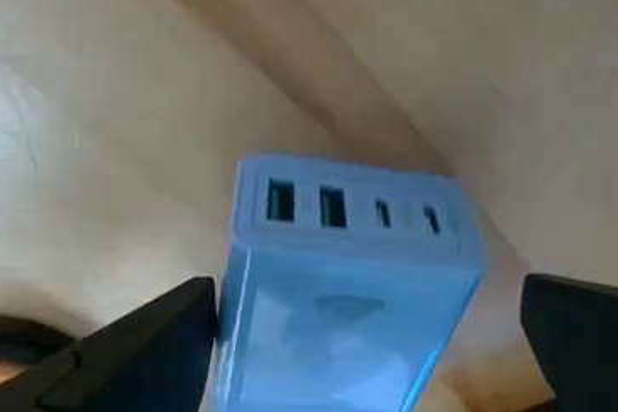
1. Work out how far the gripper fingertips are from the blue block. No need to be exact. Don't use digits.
one inch
